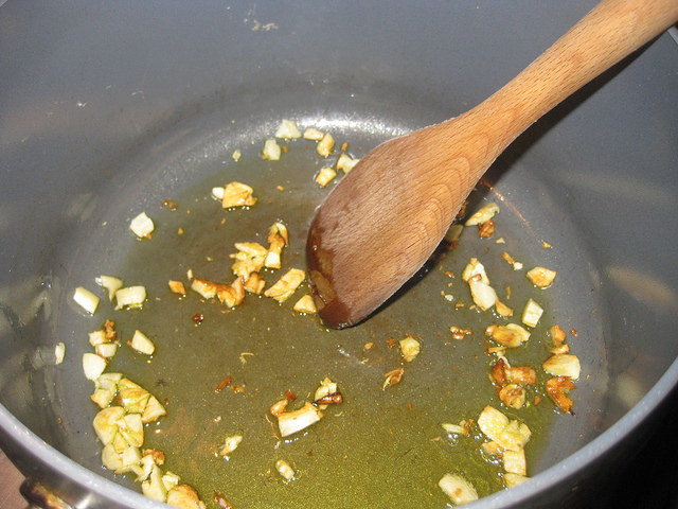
Q1. What distance is the chopped garlic at (503, 429) from the camera at? Reply in plain English.
A1. The camera is 25.1 cm from the chopped garlic at (503, 429).

